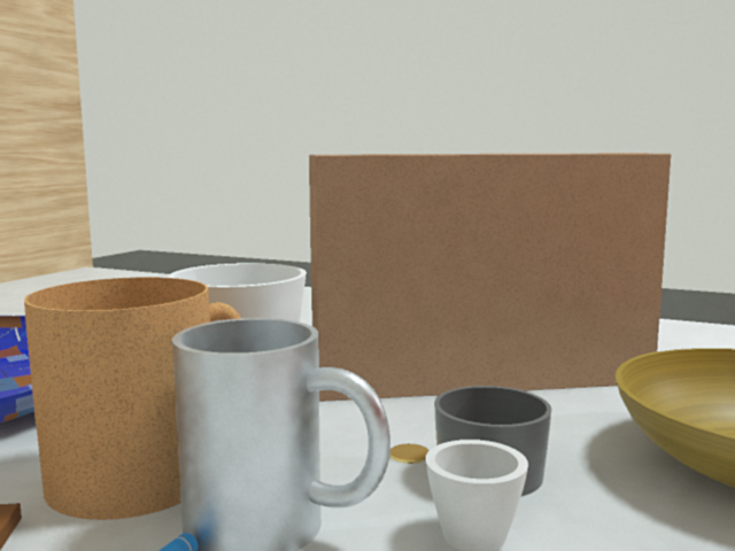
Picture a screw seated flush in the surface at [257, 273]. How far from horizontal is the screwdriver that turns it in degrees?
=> about 8°
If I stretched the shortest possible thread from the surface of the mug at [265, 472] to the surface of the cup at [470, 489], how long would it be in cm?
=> about 1.9 cm
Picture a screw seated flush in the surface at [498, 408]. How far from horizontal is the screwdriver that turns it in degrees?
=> about 4°
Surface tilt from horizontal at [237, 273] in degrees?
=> about 82°
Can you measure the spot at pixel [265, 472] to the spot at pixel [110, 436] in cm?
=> about 8.7 cm
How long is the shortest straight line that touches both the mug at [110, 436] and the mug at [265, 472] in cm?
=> about 1.1 cm
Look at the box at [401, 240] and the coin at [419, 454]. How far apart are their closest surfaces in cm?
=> about 8.5 cm
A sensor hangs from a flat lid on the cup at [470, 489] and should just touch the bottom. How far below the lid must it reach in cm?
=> about 3.5 cm
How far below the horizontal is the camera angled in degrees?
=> about 10°
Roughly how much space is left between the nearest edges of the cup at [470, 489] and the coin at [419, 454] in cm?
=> about 6.4 cm
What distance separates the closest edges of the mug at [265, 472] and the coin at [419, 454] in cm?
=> about 6.7 cm
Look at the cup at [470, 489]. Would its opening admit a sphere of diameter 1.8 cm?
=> yes
